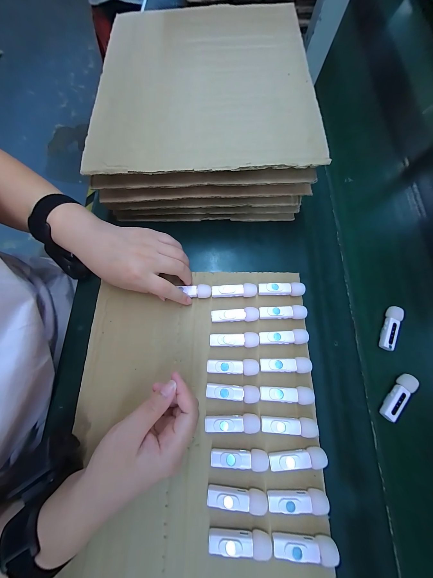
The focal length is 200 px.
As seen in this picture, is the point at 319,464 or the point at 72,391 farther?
the point at 72,391

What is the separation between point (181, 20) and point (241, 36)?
10.9 centimetres

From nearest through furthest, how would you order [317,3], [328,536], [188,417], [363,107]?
[188,417], [328,536], [317,3], [363,107]

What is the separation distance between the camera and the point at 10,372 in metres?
0.196

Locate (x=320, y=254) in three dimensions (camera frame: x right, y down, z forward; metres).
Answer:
(0.165, -0.055, 0.319)

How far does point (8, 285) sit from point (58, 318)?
13.1cm

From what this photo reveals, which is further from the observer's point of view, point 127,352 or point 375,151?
point 375,151

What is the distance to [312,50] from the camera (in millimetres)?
369

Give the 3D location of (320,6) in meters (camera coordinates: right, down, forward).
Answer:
(0.167, -0.452, 0.323)

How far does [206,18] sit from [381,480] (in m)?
0.711

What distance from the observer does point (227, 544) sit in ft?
0.668

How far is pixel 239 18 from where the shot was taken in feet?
1.087

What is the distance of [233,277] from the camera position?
306 millimetres

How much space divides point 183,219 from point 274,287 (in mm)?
184

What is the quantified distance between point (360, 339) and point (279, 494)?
21.9 centimetres

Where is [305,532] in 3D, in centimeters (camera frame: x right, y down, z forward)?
(9.5, 26.1, 21.6)

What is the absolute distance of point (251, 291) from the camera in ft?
0.935

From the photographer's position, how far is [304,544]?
204 millimetres

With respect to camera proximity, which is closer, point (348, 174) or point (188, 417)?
point (188, 417)

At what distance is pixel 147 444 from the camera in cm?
17.8

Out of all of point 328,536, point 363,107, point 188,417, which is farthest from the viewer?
point 363,107

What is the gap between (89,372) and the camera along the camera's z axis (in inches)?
10.40

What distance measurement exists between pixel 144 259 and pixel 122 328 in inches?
4.41
